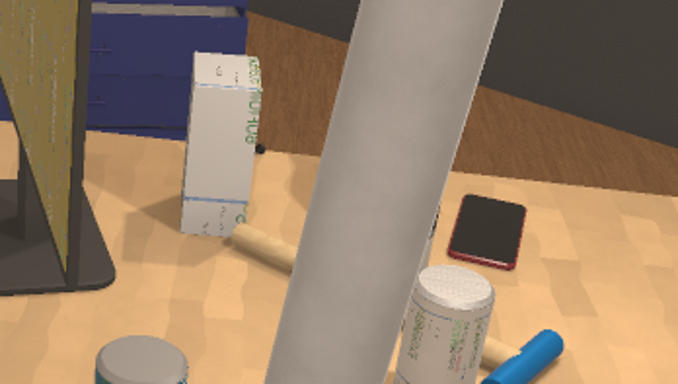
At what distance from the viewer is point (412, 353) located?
3.473ft

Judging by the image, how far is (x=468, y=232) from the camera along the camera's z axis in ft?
4.531

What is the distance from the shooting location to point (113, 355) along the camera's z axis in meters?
0.892

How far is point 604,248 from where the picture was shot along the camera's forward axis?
55.51 inches

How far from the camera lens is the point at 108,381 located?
87.3 centimetres

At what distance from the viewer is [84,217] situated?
4.236 feet

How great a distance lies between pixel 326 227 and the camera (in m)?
0.673

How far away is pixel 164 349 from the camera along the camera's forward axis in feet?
2.978

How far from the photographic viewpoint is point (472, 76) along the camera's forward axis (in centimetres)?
63.9
